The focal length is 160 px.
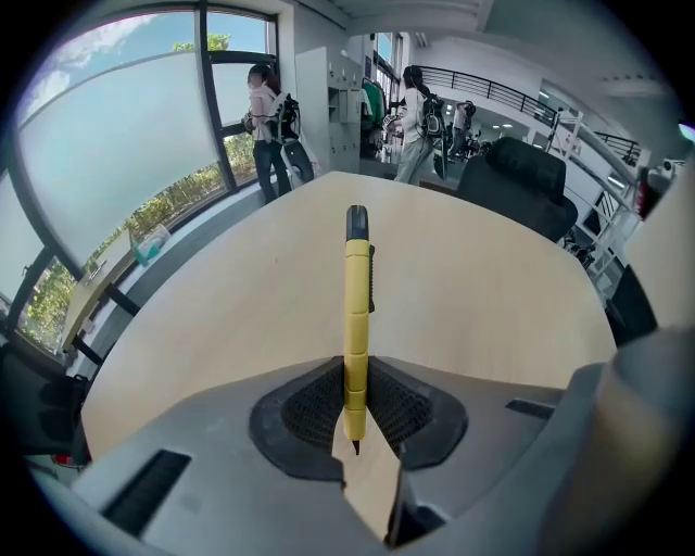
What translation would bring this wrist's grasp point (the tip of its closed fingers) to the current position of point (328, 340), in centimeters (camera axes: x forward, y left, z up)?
(6.1, 3.4, -1.5)

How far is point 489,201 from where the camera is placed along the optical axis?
0.542 meters

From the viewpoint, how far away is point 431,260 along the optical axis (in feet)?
0.836

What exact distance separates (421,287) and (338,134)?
2336 millimetres

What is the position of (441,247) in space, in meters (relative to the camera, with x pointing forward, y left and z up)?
(0.279, -0.162, 0.055)

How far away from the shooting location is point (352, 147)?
6.733ft

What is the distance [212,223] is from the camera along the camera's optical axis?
1.244 metres

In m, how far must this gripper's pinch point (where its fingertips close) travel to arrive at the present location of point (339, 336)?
0.069

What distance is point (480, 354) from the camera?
156 mm

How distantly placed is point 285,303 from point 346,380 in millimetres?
141

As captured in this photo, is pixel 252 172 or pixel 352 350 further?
pixel 252 172

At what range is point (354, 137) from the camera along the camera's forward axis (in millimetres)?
1984

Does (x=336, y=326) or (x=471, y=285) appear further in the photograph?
(x=471, y=285)

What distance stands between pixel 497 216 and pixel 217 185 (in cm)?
232.2

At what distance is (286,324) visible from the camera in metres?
0.181

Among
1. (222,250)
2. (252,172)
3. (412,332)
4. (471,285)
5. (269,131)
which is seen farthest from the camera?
(252,172)

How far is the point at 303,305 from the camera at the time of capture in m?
0.198

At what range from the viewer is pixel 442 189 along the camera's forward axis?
2297 millimetres

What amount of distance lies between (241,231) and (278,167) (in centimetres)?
160.4

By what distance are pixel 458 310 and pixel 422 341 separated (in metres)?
0.073

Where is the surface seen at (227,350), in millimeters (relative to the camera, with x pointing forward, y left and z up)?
(156, 145, -85)

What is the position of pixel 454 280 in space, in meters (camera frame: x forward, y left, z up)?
(0.228, -0.154, -0.006)

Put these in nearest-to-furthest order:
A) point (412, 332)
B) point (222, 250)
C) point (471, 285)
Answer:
point (412, 332), point (471, 285), point (222, 250)

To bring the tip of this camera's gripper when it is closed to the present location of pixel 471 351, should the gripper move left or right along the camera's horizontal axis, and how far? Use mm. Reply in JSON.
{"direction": "right", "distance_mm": 132}

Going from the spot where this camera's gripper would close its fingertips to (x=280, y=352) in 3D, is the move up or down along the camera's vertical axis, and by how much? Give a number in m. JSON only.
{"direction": "down", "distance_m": 0.027}

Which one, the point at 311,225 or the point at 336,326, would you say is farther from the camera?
the point at 311,225

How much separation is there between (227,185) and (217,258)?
1.922 metres
